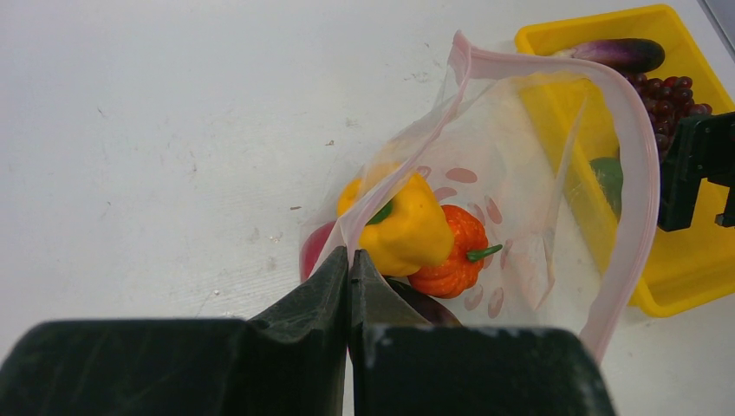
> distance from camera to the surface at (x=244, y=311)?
390 millimeters
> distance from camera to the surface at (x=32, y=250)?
383 millimeters
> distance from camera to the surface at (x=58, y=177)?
407 millimeters
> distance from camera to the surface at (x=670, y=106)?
470 millimeters
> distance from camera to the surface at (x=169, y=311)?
382 millimeters
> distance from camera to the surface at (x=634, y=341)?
430 millimeters
